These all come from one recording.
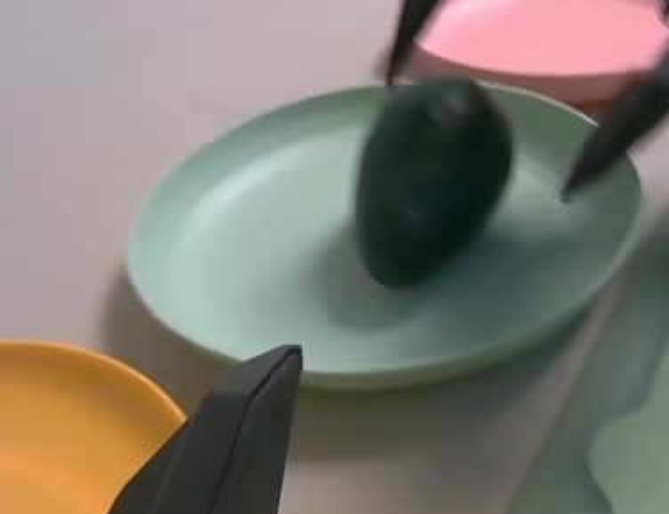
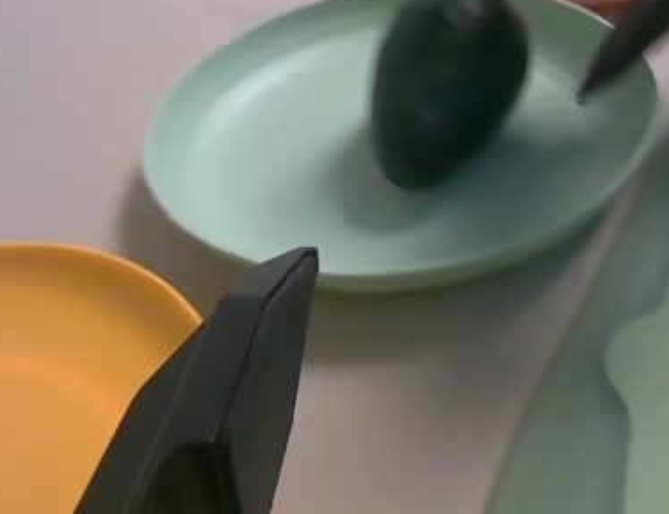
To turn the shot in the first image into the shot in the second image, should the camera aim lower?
yes

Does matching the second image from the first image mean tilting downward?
yes

